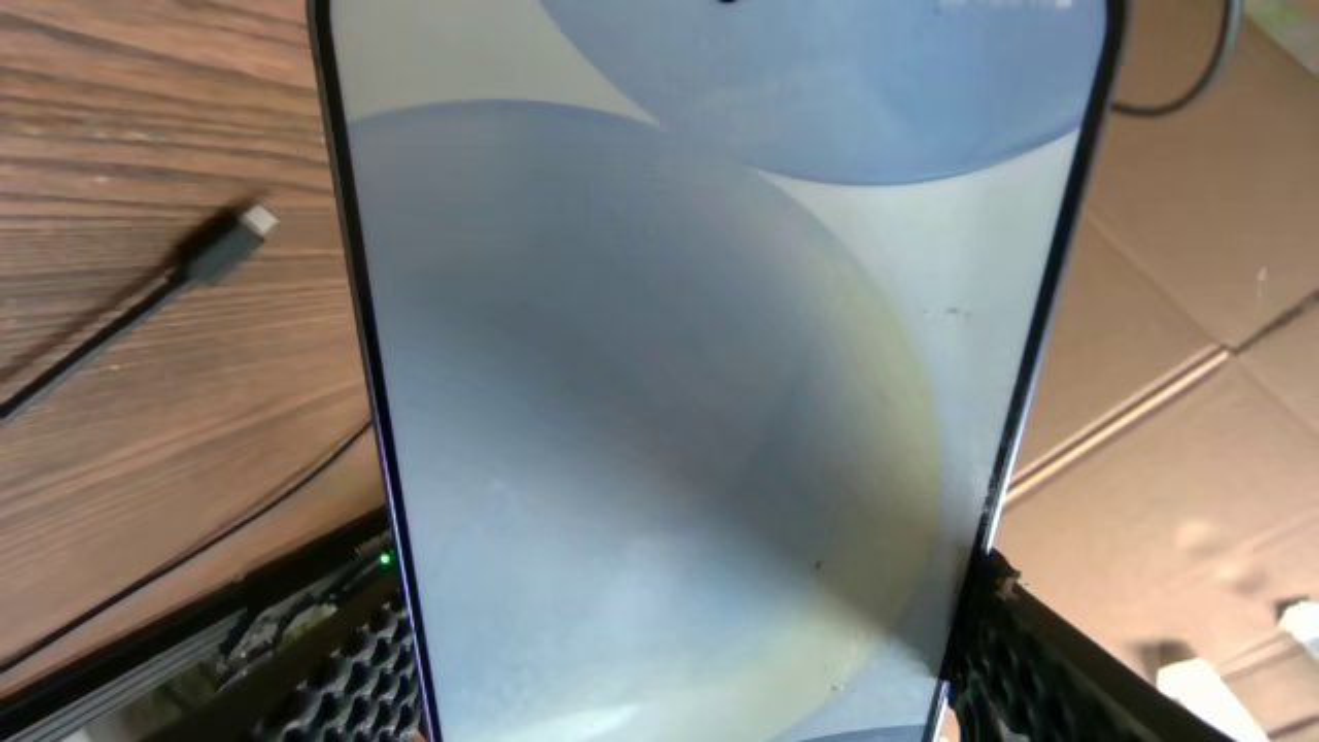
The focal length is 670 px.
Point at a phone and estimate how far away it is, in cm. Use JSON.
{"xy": [712, 207], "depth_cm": 7.0}
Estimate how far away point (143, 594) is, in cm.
34.4
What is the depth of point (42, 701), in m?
0.341
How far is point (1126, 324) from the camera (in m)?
0.754
